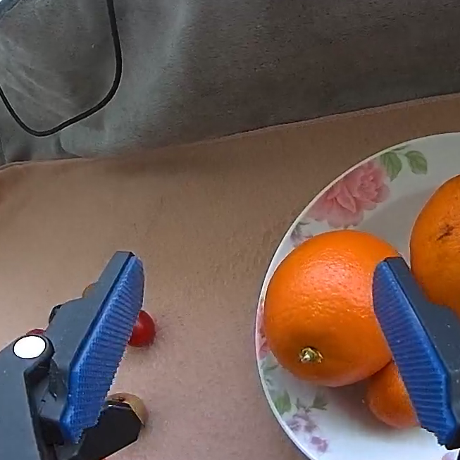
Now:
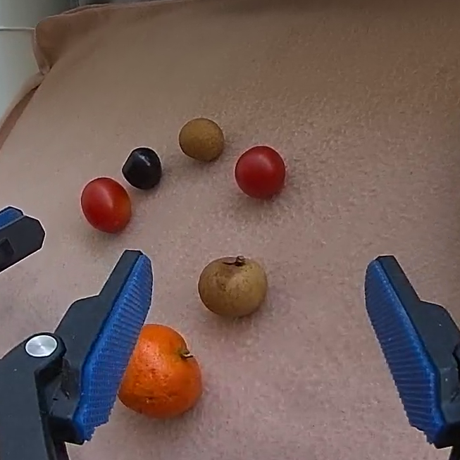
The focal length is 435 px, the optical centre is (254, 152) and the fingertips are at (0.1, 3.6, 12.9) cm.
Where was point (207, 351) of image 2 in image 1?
[114, 456]
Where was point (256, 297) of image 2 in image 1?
[141, 419]
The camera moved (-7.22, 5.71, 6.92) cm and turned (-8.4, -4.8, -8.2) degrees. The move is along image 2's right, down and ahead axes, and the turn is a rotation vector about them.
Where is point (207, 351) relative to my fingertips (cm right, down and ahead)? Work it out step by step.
Same point in image 1: (114, 456)
Lens distortion: too large to triangulate
Estimated depth ≈ 18.2 cm
Right of the camera ≈ -2.1 cm
Down from the camera ≈ 9.0 cm
From the fingertips = (right, down, depth) - fingertips = (-2.1, 9.0, 18.2) - (0.1, 3.6, 12.9) = (-2.2, 5.4, 5.3) cm
Would the fingertips close on that exact spot? no
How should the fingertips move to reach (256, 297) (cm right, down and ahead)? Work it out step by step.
Same point in image 1: (141, 419)
Lens distortion: too large to triangulate
Estimated depth ≈ 17.6 cm
Right of the camera ≈ 0.1 cm
Down from the camera ≈ 6.1 cm
From the fingertips = (right, down, depth) - fingertips = (0.1, 6.1, 17.6) - (0.1, 3.6, 12.9) = (0.0, 2.5, 4.7) cm
Would the fingertips close on that exact spot? no
